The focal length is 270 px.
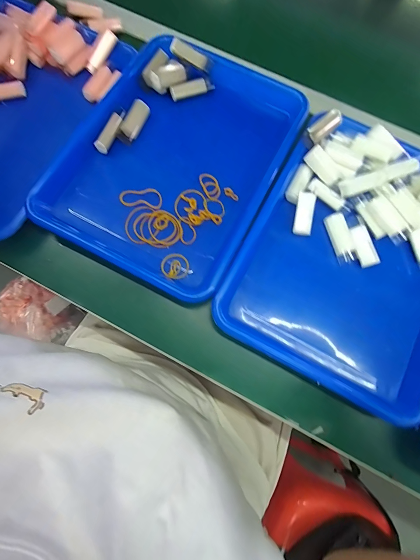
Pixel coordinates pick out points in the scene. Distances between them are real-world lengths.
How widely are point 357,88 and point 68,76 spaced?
2.06 m

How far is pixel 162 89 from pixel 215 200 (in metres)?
0.17

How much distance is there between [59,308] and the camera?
89.7 cm

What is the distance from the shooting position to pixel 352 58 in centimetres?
155.1

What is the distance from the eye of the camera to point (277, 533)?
1.868 feet

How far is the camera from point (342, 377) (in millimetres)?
296

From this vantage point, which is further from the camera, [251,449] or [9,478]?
[251,449]

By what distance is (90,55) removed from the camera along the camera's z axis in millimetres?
379

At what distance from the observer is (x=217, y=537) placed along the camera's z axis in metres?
0.22

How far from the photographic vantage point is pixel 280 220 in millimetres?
336

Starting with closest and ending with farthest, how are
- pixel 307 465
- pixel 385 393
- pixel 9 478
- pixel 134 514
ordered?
pixel 9 478
pixel 134 514
pixel 385 393
pixel 307 465

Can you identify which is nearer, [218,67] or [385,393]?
[385,393]

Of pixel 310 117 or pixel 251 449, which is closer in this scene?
pixel 310 117

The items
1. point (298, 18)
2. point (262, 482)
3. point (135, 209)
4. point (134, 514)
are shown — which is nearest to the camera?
point (134, 514)

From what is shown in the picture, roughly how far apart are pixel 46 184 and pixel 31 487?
302mm

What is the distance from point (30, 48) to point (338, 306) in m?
0.54

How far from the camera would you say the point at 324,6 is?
1370 mm

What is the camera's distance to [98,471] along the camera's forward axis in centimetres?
20.9

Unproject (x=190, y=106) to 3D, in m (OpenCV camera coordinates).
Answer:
(-0.028, -0.251, 0.385)

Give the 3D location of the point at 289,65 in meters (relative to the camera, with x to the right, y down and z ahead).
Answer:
(0.510, -1.372, 1.698)

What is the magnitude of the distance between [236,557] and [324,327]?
0.23m

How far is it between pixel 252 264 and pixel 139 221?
0.500ft

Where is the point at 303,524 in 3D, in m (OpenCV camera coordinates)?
(0.201, 0.529, 0.575)
